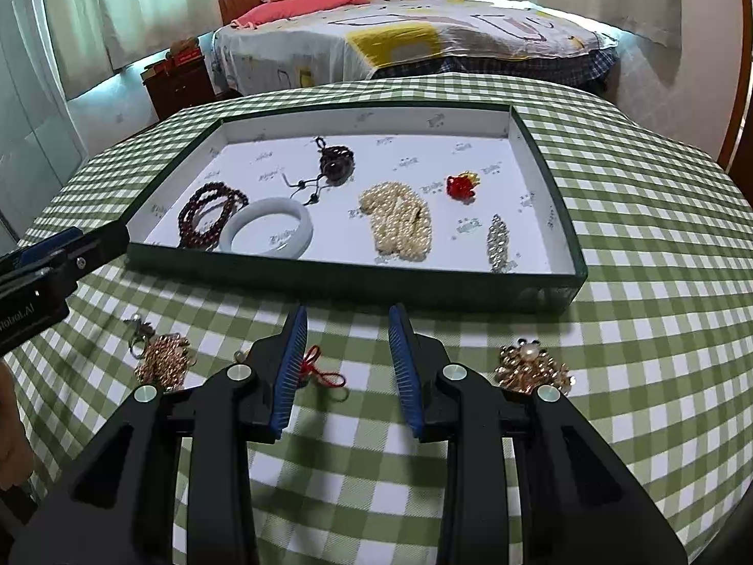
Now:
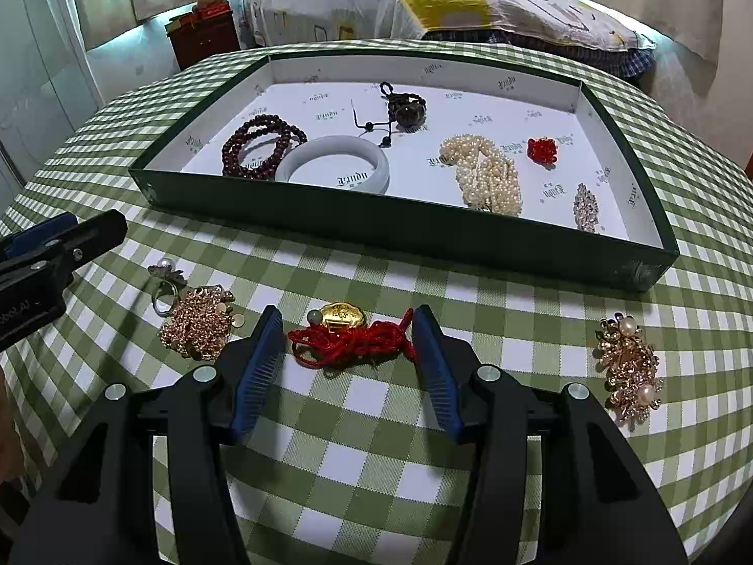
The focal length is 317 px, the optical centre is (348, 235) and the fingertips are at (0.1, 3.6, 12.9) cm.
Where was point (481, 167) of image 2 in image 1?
[395, 212]
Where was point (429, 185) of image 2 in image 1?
[345, 237]
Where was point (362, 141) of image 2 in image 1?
[291, 202]
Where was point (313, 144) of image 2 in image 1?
[251, 207]
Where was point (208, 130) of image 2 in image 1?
[171, 196]
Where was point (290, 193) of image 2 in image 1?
[228, 258]
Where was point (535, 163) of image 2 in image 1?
[453, 199]
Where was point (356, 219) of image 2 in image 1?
[280, 276]
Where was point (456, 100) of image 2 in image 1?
[386, 144]
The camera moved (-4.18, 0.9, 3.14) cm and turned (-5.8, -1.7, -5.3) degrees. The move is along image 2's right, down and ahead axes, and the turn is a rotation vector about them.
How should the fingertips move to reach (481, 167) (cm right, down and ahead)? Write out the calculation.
Same point in image 1: (395, 212)
Lens distortion: too large to triangulate
Depth ≈ 17.9 cm
Right of the camera ≈ 8.2 cm
Down from the camera ≈ -4.2 cm
From the fingertips = (right, down, depth) - fingertips = (8.2, -4.2, 17.9) - (0.1, 3.6, 12.9) = (8.1, -7.8, 5.0) cm
Is that point where the fingertips would close? no
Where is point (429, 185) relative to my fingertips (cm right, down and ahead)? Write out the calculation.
Same point in image 1: (345, 237)
Lens distortion: small
With the camera's turn undone = (345, 237) rotated by (5.8, 1.7, 5.3) degrees = (356, 205)
Parallax in x = 356 - 429 = -73 px
Pixels from centre = 356 - 348 = 8 px
Depth = (focal length × move right - pixels from centre × move ahead) / parallax = (317 × (-4.18) - 8 × 3.14) / (-73) = (-1325.06 - 25.12) / (-73) = -1350.18 / (-73) = 18.5 cm
Right of the camera ≈ 4.9 cm
Down from the camera ≈ -3.0 cm
From the fingertips = (right, down, depth) - fingertips = (4.9, -3.0, 18.5) - (0.1, 3.6, 12.9) = (4.8, -6.6, 5.6) cm
Is that point where the fingertips would close? no
